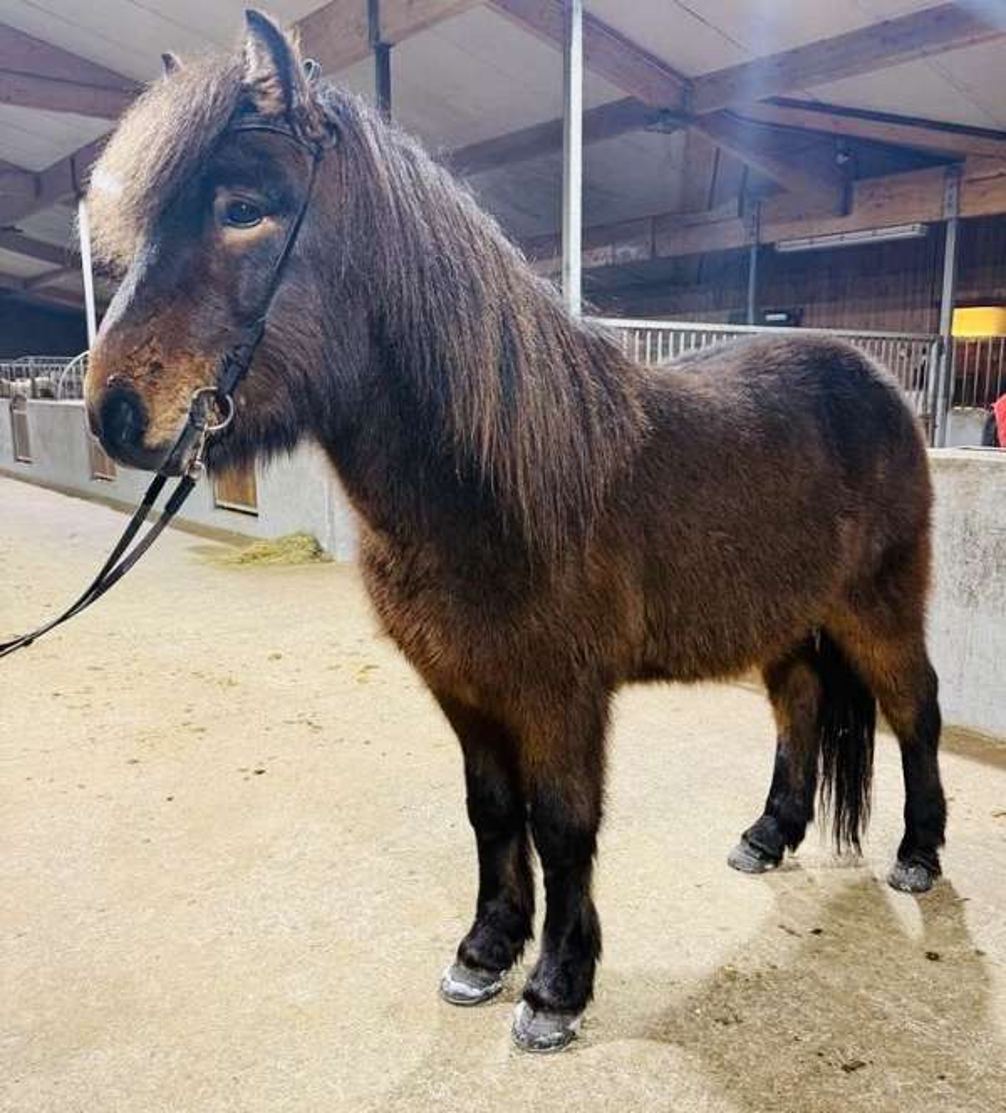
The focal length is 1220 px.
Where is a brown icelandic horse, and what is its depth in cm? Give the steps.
Position in the image: (523, 483)
Edge pixels: (129, 114), (934, 869)
Size in the image = sqrt((934 - 129)^2 + (869 - 114)^2) = 1104 px
Real size ≈ 195.0 cm
Depth = focal length * real size / size in the image = 1220 * 195.0 / 1104 = 215.5 cm
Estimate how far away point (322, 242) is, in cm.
193.2
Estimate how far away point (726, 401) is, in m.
2.497
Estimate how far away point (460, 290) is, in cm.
203.3
